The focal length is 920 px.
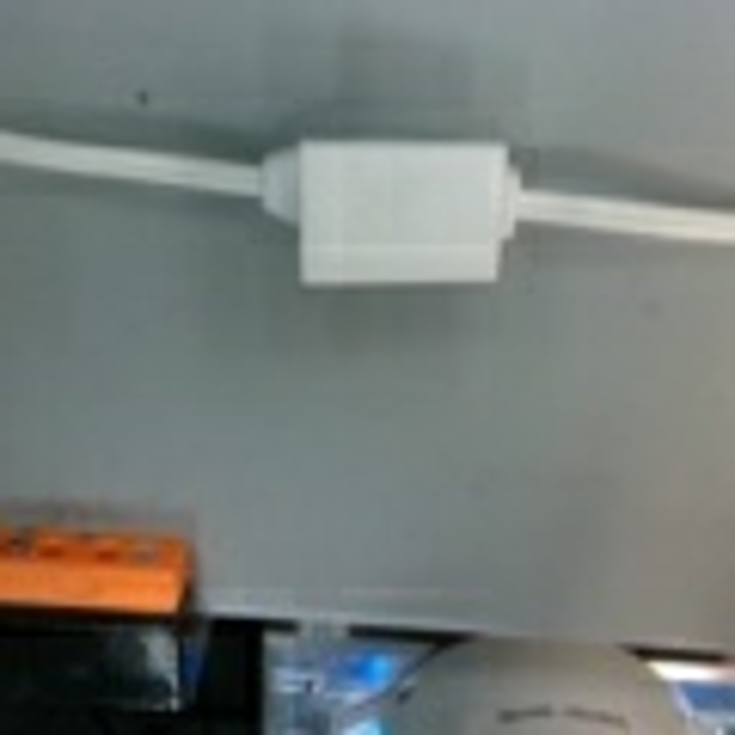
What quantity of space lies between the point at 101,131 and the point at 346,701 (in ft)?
0.996

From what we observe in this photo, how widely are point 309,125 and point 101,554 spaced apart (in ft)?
0.441

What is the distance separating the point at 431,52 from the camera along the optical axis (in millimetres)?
206

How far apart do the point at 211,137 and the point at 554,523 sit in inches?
5.46

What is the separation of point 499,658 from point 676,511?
0.170 meters

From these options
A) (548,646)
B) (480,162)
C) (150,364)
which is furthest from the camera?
(548,646)

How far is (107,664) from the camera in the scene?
0.275m

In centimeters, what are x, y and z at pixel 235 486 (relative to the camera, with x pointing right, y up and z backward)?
(-4.6, -2.6, -26.3)

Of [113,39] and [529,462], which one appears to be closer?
[113,39]

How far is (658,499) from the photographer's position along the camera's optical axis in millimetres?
259

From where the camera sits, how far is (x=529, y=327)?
0.779 feet

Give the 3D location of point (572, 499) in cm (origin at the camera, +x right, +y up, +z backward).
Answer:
(4.9, -2.9, -26.0)

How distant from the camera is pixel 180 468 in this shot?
26.1cm

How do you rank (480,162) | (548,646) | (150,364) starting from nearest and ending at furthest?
(480,162), (150,364), (548,646)

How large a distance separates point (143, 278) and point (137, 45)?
0.182ft

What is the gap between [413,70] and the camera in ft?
0.682

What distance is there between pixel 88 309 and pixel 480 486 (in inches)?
4.52

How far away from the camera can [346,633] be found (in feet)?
1.388

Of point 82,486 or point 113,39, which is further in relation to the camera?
point 82,486

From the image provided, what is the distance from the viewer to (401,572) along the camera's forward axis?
27.4 centimetres

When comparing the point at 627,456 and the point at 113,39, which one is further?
the point at 627,456

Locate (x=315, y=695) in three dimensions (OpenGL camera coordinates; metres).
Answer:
(-0.039, -0.140, -0.435)

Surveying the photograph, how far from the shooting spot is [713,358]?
23.9 centimetres
